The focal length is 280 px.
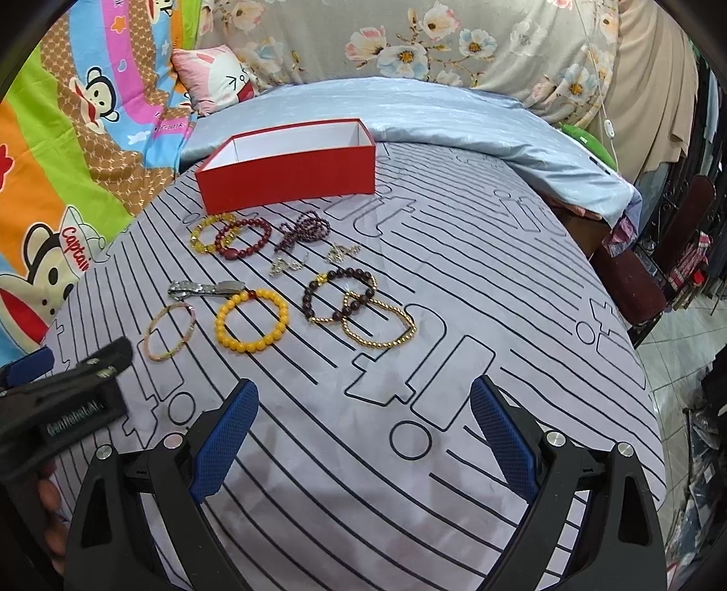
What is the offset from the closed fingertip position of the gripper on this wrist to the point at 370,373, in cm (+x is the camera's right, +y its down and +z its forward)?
(0.2, 0.8, 5.5)

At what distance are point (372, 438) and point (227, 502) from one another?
100mm

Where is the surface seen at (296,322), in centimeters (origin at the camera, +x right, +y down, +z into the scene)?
(-5.3, 1.3, 21.5)

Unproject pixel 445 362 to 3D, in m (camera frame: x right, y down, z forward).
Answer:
(0.056, 0.039, 0.189)

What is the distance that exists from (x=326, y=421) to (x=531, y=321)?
18.1 centimetres

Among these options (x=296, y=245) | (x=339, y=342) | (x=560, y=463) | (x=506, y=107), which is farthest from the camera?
(x=506, y=107)

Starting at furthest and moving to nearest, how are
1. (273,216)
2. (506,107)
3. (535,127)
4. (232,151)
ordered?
(506,107) > (535,127) > (232,151) > (273,216)

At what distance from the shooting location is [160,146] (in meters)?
0.450

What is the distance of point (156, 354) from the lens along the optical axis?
7.47 inches

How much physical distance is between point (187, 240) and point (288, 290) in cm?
17.4

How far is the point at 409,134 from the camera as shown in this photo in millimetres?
471

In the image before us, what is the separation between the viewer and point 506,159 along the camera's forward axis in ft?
1.601

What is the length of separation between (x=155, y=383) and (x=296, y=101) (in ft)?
3.000

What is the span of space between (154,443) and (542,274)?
37.3 centimetres

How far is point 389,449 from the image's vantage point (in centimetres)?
15.1

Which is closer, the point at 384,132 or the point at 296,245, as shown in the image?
the point at 296,245

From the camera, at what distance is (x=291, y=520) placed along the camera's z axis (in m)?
0.120

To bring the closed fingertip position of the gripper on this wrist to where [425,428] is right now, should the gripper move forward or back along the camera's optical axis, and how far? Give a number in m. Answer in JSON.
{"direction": "forward", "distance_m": 0.030}

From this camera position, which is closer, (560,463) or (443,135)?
(560,463)

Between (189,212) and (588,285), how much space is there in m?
0.520

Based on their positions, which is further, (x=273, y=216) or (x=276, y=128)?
(x=276, y=128)

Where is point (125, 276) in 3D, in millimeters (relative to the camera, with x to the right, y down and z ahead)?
(-295, -36, 251)

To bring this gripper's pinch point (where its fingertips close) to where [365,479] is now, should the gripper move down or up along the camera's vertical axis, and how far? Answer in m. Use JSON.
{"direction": "down", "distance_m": 0.062}

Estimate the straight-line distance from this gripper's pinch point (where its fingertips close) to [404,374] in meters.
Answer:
0.061

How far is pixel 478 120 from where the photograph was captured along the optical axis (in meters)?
0.601

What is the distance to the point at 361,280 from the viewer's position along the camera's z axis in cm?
24.3

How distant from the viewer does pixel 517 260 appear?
26.0cm
